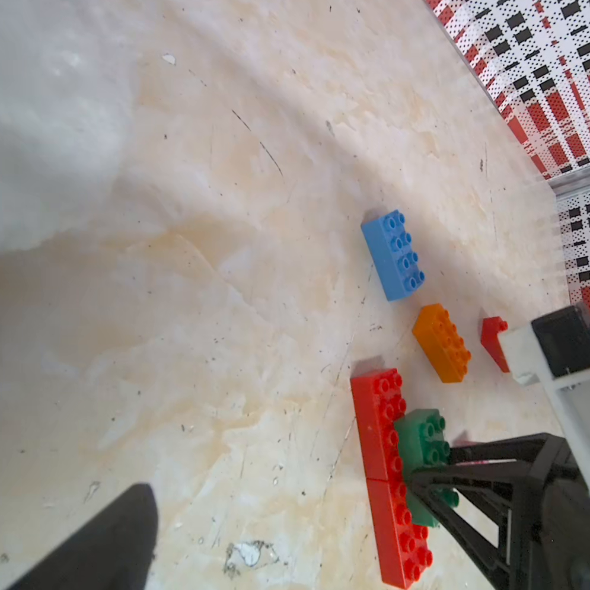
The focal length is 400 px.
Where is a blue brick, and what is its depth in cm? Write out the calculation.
Position in the image: (388, 239)
Edges: (381, 217), (408, 295)
Span in pixels = √((408 - 381)² + (295 - 217)²) = 83 px
Real span ≈ 6.2 cm
Depth = focal length × real span / span in pixels = 400 × 6.2 / 83 = 29.9 cm
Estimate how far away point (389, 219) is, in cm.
31.6
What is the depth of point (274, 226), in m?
0.254
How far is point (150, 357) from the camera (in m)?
0.183
